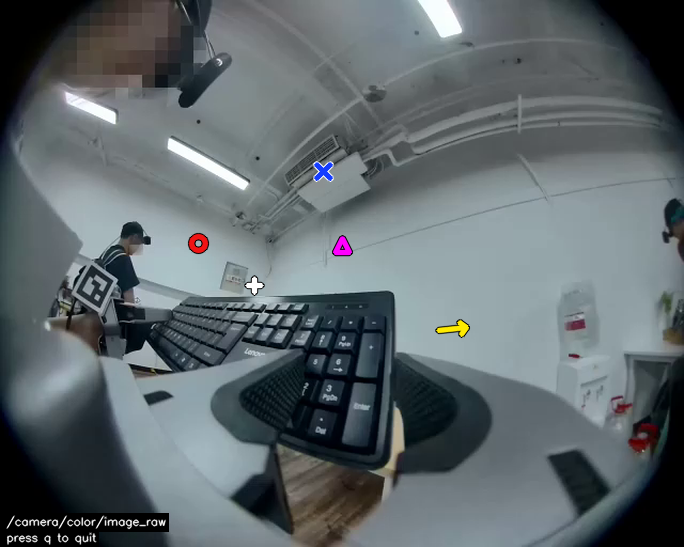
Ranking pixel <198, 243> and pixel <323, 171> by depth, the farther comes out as pixel <198, 243>.
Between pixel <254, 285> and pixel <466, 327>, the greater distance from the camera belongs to pixel <254, 285>.
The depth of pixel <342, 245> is 2.1 m.
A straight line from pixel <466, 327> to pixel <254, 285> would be 3.3 m long.
